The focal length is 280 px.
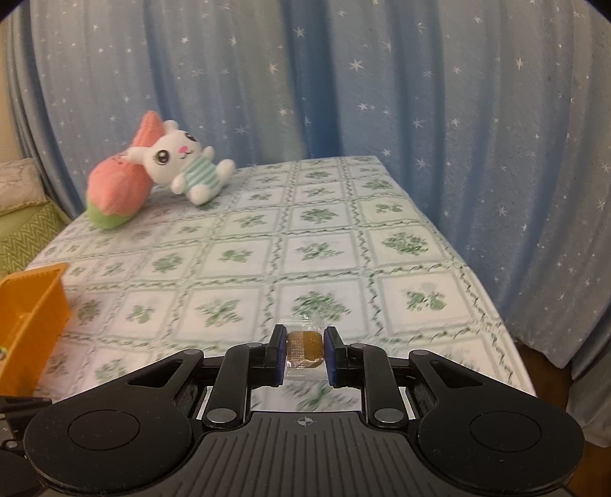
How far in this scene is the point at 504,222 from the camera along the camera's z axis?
0.60m

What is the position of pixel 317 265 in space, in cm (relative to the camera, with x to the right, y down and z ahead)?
(1.4, 0.1, 31.3)

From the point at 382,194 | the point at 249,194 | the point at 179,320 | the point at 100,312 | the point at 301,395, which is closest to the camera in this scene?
the point at 301,395

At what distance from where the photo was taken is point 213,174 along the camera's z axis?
48.7 cm

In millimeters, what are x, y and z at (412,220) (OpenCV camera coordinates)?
(144, -59, 359)

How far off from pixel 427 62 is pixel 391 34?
0.11 m

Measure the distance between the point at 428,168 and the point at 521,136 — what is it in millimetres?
266

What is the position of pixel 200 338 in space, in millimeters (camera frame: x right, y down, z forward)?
(-97, 69, 249)

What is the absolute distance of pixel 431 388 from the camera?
2.55 inches

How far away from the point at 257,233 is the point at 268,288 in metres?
0.11

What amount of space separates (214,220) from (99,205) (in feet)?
0.76

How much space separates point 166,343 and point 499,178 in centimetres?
74.2

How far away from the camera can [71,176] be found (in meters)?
0.99

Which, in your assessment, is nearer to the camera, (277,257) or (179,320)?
(179,320)

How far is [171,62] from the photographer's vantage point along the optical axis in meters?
0.58

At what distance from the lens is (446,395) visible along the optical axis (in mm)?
60

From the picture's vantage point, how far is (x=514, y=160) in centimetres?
50.3

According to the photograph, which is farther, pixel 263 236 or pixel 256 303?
pixel 263 236

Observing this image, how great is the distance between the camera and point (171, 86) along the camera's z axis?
0.70 meters

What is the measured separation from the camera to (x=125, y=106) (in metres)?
0.70

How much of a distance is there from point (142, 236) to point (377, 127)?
1.814ft

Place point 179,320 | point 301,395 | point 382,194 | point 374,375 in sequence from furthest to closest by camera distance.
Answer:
point 382,194 > point 179,320 > point 301,395 > point 374,375
